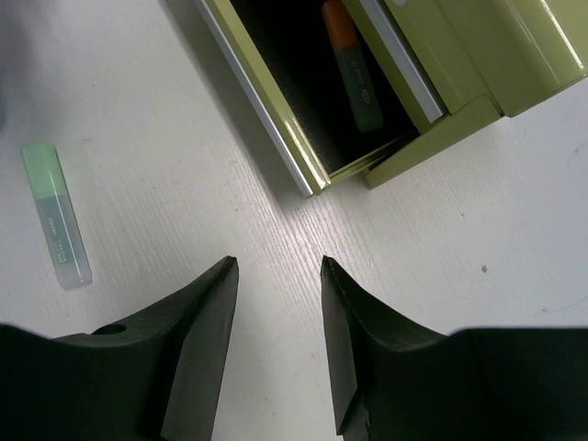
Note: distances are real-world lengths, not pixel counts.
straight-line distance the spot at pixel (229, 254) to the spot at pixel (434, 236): 18.8 cm
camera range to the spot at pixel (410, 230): 33.1 cm
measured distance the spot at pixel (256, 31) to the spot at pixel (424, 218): 22.9 cm
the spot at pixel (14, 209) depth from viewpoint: 28.9 cm
